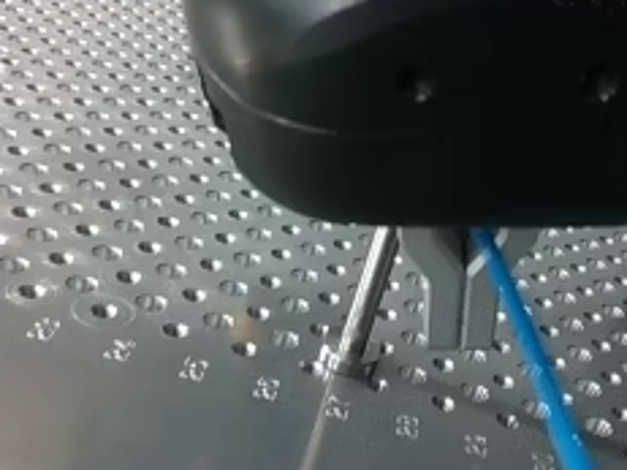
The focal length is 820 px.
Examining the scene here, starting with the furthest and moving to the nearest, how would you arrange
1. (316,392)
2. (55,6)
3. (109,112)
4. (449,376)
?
1. (55,6)
2. (109,112)
3. (449,376)
4. (316,392)

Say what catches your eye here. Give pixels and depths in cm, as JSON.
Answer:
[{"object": "thin upright post", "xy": [365, 302], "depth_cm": 23.3}]

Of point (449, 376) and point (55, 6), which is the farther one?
point (55, 6)

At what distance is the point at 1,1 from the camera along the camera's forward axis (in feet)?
1.497

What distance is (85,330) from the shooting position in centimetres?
22.9

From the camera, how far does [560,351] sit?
10.95 inches

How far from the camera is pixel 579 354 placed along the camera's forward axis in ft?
0.930

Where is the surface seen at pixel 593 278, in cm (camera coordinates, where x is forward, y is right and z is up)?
(33.7, 11.7, -1.8)

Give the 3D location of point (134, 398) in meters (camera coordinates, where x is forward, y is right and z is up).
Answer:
(0.209, -0.044, -0.041)

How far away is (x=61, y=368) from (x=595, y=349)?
178 mm

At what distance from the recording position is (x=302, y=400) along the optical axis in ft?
0.732

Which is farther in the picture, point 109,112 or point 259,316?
point 109,112

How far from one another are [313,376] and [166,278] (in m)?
0.059

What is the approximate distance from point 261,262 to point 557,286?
121 mm

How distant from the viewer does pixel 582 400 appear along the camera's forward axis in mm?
254

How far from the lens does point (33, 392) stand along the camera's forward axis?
0.668 ft

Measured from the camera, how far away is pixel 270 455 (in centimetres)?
20.2
